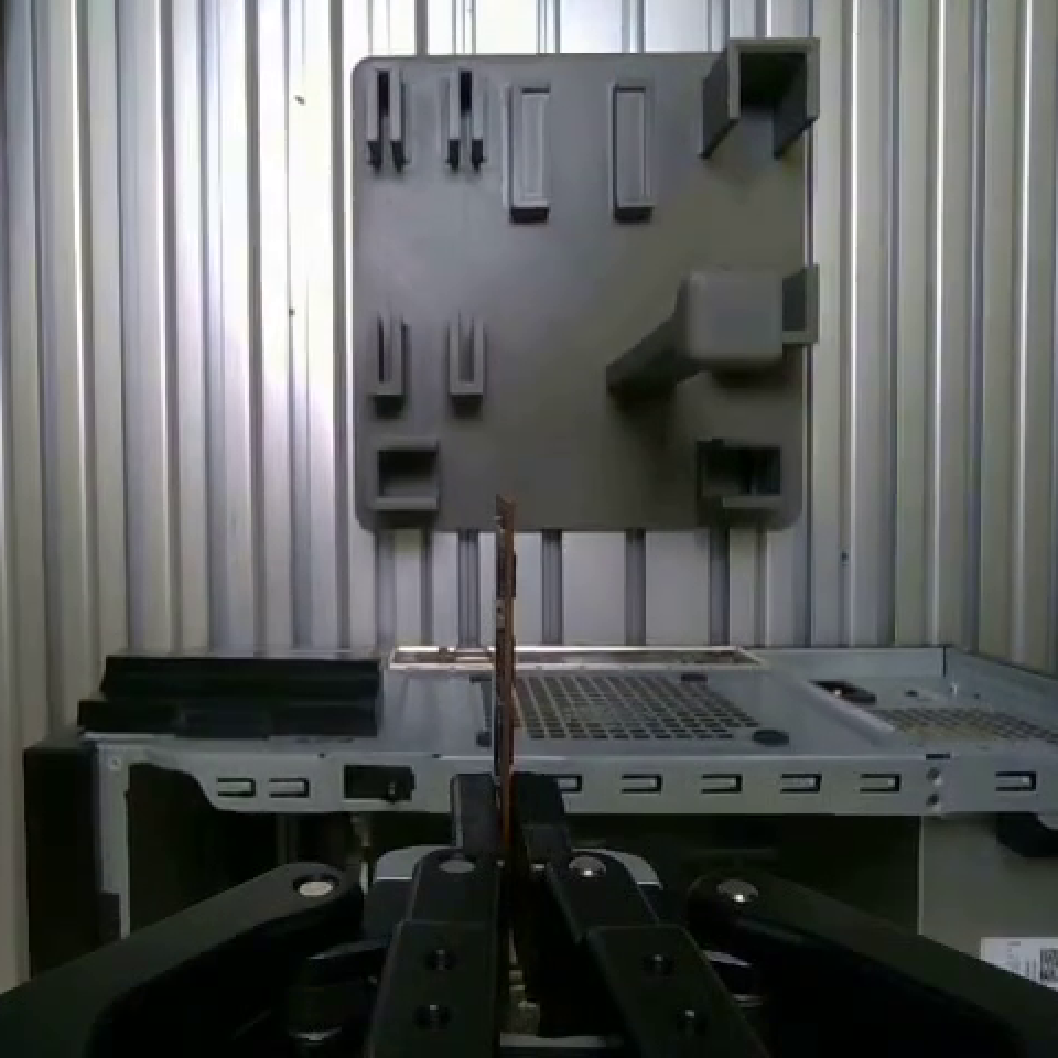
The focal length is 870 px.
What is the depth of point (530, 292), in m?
0.398
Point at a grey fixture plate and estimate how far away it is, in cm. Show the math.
Position in the image: (510, 274)
Opposite edges: (584, 56), (584, 530)
Span in pixels = 530 − 56 = 474 px
True span ≈ 21.5 cm
Depth = focal length × true span / span in pixels = 870 × 21.5 / 474 = 39.5 cm
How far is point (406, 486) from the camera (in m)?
0.386
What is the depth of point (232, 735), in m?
0.255
